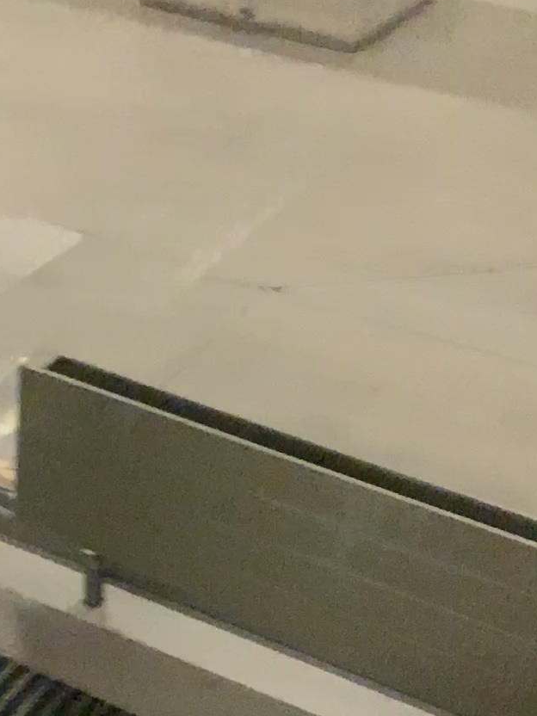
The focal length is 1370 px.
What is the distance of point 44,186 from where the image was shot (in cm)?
356

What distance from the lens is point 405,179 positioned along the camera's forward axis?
3.89 metres

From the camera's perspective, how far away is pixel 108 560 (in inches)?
83.5

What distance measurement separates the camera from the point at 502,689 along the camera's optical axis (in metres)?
1.87

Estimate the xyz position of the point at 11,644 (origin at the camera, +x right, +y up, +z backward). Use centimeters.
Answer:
(-39, -43, -203)

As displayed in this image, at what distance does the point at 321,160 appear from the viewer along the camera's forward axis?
3.95m

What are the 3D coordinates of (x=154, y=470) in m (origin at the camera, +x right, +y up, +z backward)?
(-0.16, -0.16, -1.94)

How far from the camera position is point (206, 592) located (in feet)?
6.70

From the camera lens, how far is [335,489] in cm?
183

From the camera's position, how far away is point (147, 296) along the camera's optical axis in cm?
310

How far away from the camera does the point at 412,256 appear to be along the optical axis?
345cm
